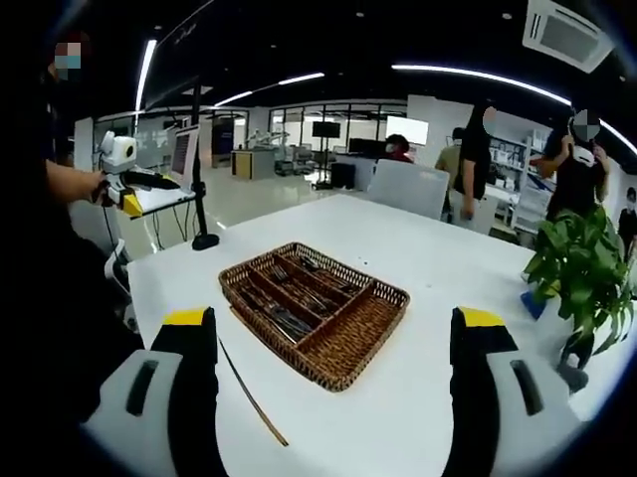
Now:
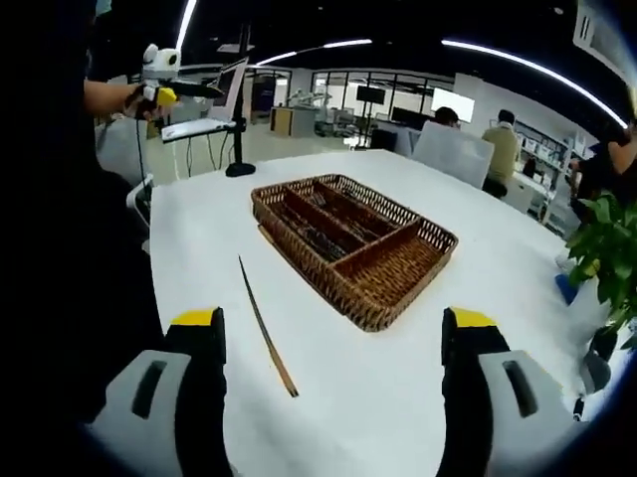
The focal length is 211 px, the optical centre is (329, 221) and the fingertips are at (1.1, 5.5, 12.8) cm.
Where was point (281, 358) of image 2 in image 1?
[268, 418]
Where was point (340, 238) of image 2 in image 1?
[301, 314]
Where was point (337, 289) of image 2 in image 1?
[303, 363]
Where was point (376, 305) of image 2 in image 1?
[334, 376]
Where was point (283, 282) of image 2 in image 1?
[258, 358]
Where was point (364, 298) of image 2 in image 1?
[325, 372]
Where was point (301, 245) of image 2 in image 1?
[268, 330]
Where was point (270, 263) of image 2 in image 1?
[245, 341]
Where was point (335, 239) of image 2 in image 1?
[297, 315]
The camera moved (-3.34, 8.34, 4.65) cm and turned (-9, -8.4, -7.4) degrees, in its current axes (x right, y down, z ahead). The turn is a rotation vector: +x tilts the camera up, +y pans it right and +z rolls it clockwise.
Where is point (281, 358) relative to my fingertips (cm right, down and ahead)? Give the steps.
Same point in image 1: (268, 418)
Lens distortion: too large to triangulate
Estimated depth ≈ 18.7 cm
Right of the camera ≈ -5.2 cm
Down from the camera ≈ 14.9 cm
From the fingertips = (right, down, depth) - fingertips = (-5.2, 14.9, 18.7) - (1.1, 5.5, 12.8) = (-6.3, 9.4, 5.9) cm
Between the fingers? no
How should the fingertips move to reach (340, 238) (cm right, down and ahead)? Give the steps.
Same point in image 1: (301, 314)
Lens distortion: too large to triangulate
Estimated depth ≈ 35.1 cm
Right of the camera ≈ 1.9 cm
Down from the camera ≈ 3.0 cm
From the fingertips = (right, down, depth) - fingertips = (1.9, 3.0, 35.1) - (1.1, 5.5, 12.8) = (0.8, -2.5, 22.3) cm
Between the fingers? no
